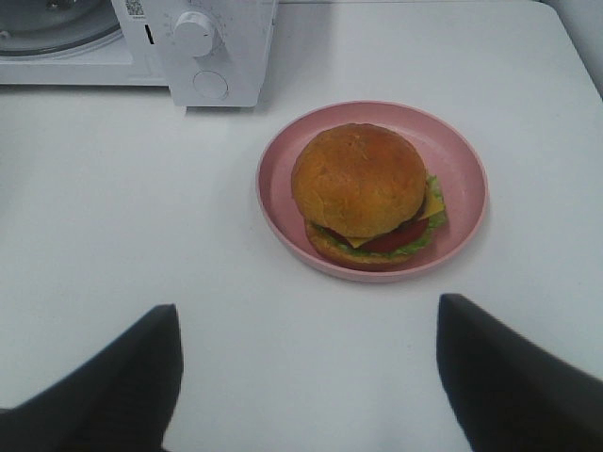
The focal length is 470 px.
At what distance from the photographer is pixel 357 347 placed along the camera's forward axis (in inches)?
14.37

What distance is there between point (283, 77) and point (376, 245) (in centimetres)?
28.8

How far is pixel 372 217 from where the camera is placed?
0.343m

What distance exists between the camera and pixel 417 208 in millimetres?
364

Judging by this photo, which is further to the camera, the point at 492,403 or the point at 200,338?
the point at 200,338

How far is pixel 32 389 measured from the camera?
35.5 centimetres

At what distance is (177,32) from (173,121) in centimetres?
12.4

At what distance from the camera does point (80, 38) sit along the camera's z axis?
0.536m

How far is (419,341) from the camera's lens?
36.7 cm

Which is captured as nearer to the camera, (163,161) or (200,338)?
(200,338)

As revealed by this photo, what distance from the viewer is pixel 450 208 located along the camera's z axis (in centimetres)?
43.3

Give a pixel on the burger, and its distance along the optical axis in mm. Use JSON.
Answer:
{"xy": [363, 193], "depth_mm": 338}

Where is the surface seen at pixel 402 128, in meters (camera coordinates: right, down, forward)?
(0.103, -0.082, 0.481)

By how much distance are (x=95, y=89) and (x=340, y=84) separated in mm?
295

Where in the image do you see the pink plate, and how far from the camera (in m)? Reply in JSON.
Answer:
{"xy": [461, 152], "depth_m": 0.451}

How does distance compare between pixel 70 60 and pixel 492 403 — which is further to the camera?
pixel 70 60

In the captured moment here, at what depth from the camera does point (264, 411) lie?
339 mm

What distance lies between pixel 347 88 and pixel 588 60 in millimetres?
307

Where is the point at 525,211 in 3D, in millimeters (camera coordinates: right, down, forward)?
(207, 2, 439)
